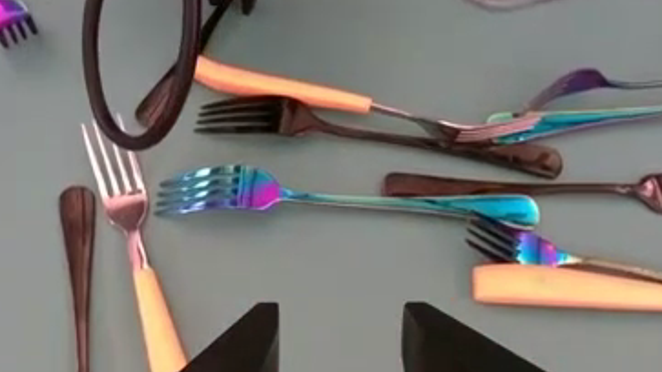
Tearing strips off a print of this image starting at its top, which of the shiny blue-teal fork at pixel (232, 186) or the orange-handled fork at pixel (236, 81) is torn away first?
A) the shiny blue-teal fork
B) the orange-handled fork
-> B
To crop the shiny blue-teal fork at pixel (232, 186) out of the photo while keeping the dark fork at pixel (248, 115), which edge should you trim from: top or bottom?
A) top
B) bottom
-> B
